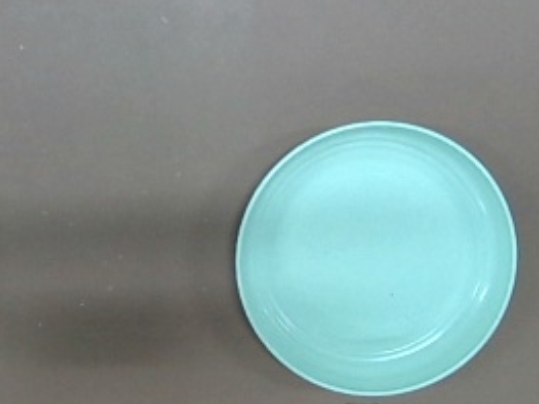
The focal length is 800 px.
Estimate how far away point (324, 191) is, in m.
0.576
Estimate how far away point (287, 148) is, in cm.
58.1
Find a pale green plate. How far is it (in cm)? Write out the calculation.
Position in the image: (376, 236)
Edge pixels: (238, 258), (515, 258)
Apparent size = 515 - 238 = 277 px
Physical size ≈ 19.7 cm
Depth = focal length · physical size / apparent size = 800 · 19.7 / 277 = 56.9 cm
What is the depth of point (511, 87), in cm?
57.5
